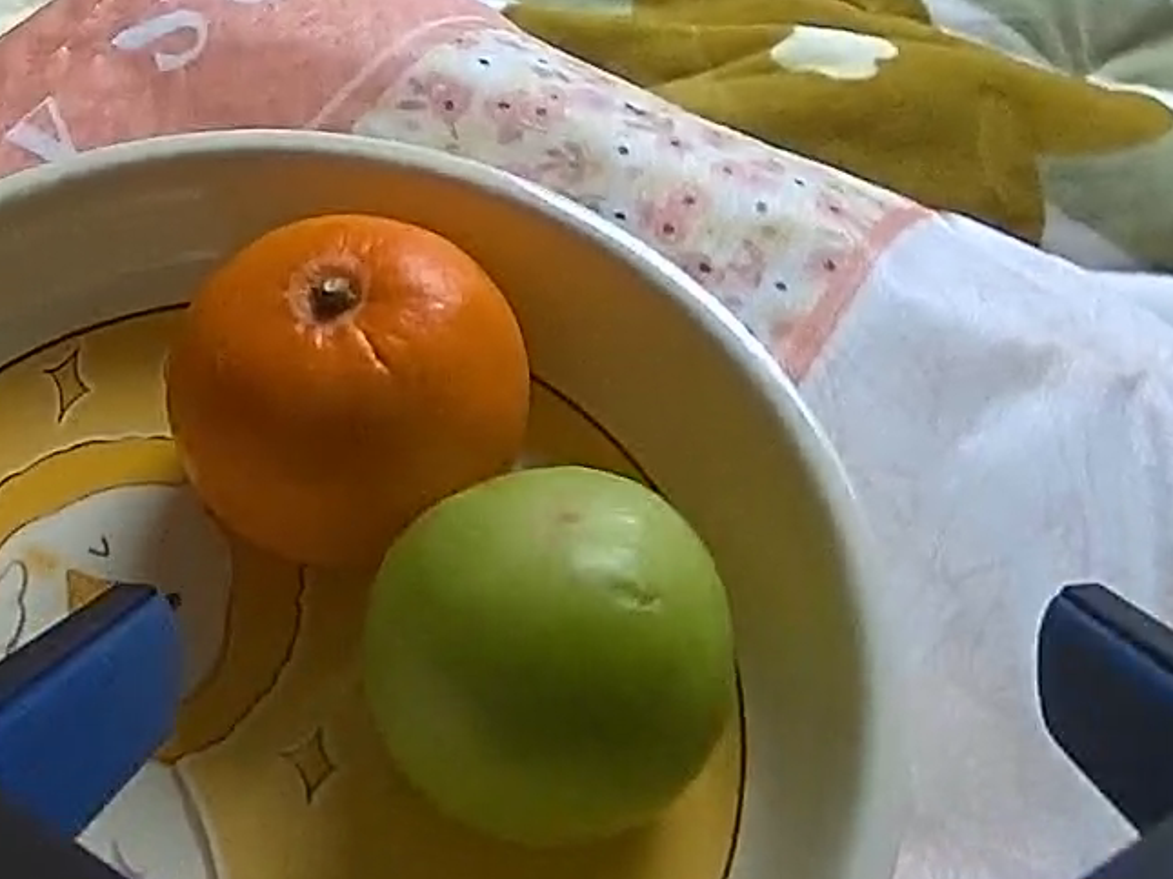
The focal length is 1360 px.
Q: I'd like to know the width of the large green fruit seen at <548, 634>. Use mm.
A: 50
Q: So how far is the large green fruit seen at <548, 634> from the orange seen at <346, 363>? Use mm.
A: 51
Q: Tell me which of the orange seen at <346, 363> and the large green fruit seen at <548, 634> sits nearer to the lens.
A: large green fruit
